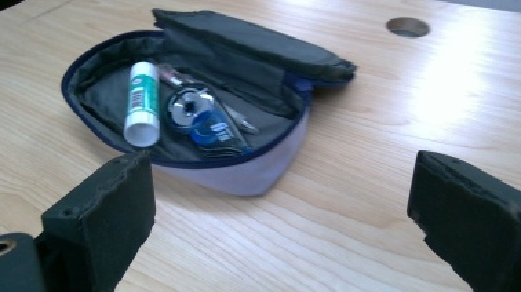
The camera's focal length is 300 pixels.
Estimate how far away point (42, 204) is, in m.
0.23
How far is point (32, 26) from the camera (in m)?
0.41
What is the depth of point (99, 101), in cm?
26.7
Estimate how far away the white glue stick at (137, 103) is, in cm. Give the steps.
Physical size ~ 2.3 cm
Edges: (127, 103), (157, 103)
Apparent size = 157 - 127 = 30 px
Depth = focal length * physical size / apparent size = 300 * 2.3 / 30 = 23.0 cm
